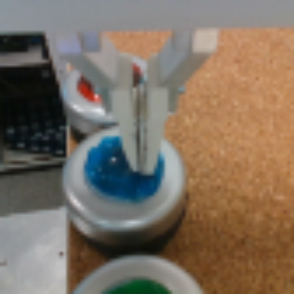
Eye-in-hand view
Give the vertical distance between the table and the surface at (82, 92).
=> 3.9 centimeters
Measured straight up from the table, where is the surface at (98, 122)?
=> 3.0 centimeters
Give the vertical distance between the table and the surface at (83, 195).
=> 3.7 centimeters
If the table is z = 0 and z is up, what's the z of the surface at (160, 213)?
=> 3.3 centimeters
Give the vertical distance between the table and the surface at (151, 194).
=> 3.9 centimeters
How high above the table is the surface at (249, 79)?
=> 0.0 centimeters
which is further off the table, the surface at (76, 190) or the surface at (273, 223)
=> the surface at (76, 190)
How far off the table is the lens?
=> 19.7 centimeters
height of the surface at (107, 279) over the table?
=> 3.5 centimeters
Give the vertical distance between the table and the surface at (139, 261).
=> 3.5 centimeters
